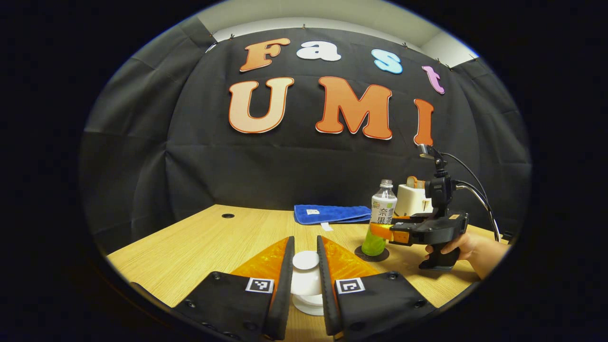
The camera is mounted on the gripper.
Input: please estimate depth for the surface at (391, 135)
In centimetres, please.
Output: 58.3
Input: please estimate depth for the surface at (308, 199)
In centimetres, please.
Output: 68.5
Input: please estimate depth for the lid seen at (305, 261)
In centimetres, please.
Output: 10.1
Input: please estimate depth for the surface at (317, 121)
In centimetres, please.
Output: 61.6
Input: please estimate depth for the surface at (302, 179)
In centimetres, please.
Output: 66.6
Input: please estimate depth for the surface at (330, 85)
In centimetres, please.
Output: 57.5
